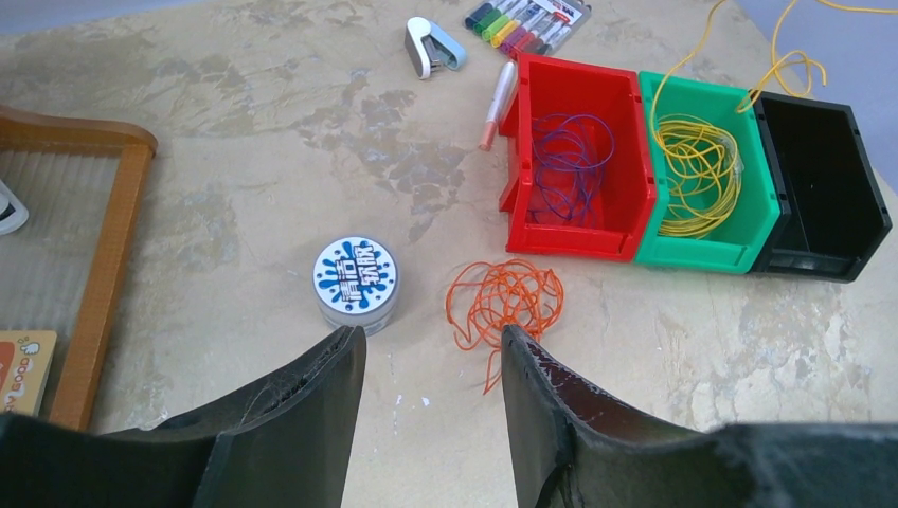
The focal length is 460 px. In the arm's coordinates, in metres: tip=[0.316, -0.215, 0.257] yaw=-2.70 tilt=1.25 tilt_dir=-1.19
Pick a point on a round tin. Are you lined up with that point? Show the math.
Round tin: pixel (357, 270)
Going straight down, the gripper lands at: (395, 409)
Offset right in the image ≈ -0.036 m
Offset up in the image ≈ 0.089 m
Image right, in the arm's axes = (cos(yaw), sin(yaw)) = (cos(-2.70), sin(-2.70)) = (-0.904, -0.427)
Image up, in the arm's axes = (-sin(yaw), cos(yaw)) = (0.427, -0.904)
Move = offset right * image right + offset up * image up = -0.036 * (-0.904, -0.427) + 0.089 * (0.427, -0.904) = (0.071, -0.065) m
Target = tip + move = (0.316, -0.215) + (0.071, -0.065) = (0.387, -0.280) m
Length of the move = sqrt(0.071^2 + (-0.065)^2) = 0.096 m
Lined up (within 0.02 m)? 0.096 >= 0.02, so no
